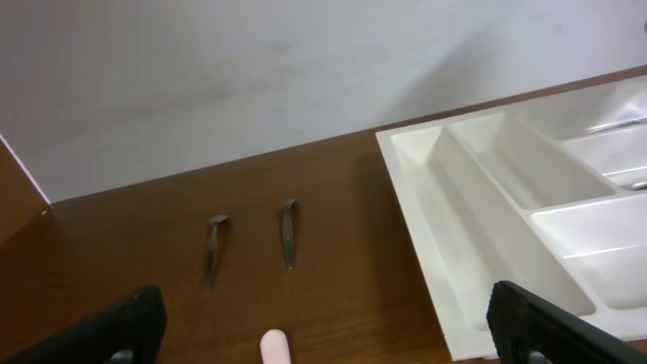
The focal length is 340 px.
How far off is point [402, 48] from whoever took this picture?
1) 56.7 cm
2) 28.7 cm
1)
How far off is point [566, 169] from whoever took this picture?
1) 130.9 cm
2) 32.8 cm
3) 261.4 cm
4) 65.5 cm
2)
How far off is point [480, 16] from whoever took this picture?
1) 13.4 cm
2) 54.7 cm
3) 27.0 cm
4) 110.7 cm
2)
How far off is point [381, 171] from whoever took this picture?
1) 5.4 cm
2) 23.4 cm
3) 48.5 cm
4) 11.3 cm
3)
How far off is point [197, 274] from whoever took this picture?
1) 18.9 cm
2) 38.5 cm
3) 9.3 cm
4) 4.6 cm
2)
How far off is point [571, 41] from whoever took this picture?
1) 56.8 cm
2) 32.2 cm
1)
